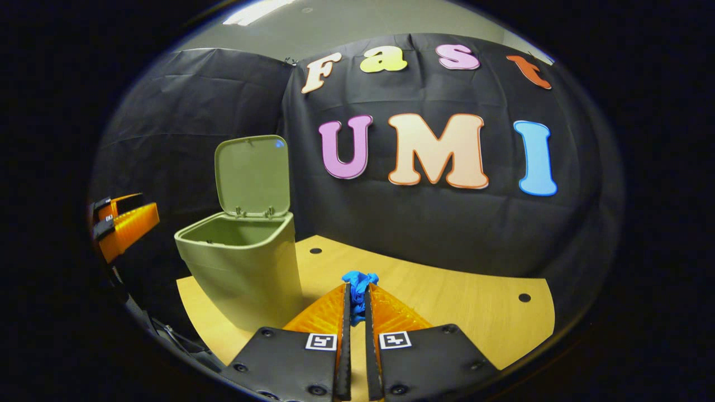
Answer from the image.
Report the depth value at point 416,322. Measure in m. Point 416,322 sits about 0.080 m away.
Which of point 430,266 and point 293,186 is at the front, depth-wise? Point 430,266 is in front.
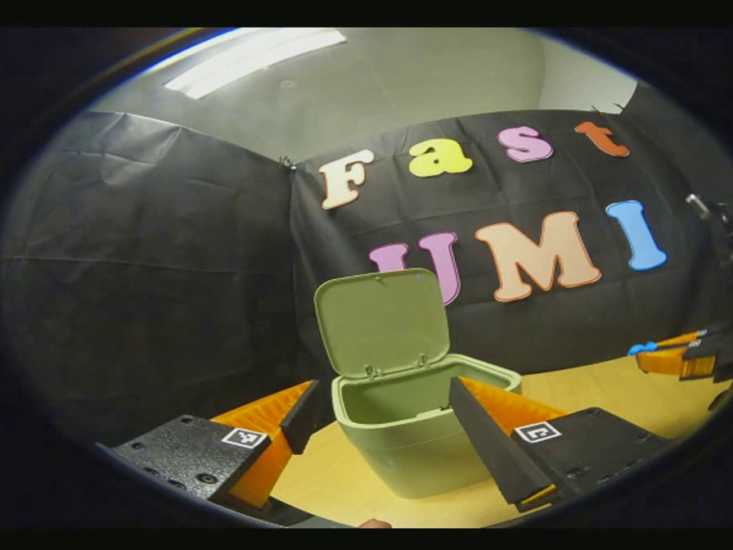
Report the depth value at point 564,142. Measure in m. Point 564,142 sits about 0.614 m away.
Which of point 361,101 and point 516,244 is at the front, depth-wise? Point 516,244 is in front.
